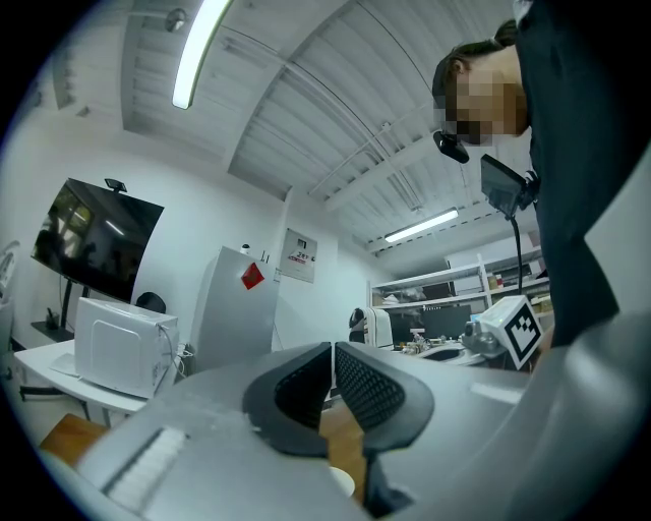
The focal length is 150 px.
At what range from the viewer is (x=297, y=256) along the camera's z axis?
5.824 feet

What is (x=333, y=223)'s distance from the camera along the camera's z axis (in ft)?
7.751

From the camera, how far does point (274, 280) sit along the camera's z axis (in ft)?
3.830

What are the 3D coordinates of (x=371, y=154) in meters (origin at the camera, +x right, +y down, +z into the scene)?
(0.473, -1.244, 1.492)

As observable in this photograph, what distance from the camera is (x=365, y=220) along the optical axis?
260.6 cm

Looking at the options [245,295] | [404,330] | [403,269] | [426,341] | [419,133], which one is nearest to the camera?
[245,295]

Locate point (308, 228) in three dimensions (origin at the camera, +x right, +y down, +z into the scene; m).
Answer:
(-0.281, -0.470, 1.993)

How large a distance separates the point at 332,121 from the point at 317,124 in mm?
148

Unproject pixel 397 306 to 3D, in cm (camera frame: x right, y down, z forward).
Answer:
(112.0, 71.7, 239.6)

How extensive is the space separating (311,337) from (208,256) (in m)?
1.405

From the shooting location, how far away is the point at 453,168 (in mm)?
1460

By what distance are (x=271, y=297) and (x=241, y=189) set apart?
4.786ft

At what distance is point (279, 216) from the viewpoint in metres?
1.953

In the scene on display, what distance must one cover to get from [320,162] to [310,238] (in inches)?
38.03

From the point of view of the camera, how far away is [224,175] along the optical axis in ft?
5.005

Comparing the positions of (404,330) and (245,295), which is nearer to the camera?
(245,295)

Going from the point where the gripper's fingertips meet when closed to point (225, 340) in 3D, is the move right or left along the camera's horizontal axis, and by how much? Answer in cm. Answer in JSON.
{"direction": "left", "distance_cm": 65.7}

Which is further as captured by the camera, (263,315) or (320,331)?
(320,331)

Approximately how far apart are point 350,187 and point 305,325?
1.794 meters

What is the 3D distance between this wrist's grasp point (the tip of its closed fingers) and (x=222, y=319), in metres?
1.011

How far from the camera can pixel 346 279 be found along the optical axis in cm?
251.4

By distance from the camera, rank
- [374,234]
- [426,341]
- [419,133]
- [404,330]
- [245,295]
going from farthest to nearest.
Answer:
[374,234], [404,330], [426,341], [419,133], [245,295]

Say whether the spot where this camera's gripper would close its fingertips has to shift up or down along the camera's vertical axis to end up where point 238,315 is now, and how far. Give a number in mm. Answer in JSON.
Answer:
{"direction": "down", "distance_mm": 289}

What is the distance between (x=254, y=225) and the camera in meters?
1.689

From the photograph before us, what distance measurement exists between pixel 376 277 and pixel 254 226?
254.4cm

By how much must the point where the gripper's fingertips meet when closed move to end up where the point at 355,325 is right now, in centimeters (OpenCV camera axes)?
(23.5, 53.0, 128.4)

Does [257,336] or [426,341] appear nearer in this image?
[257,336]
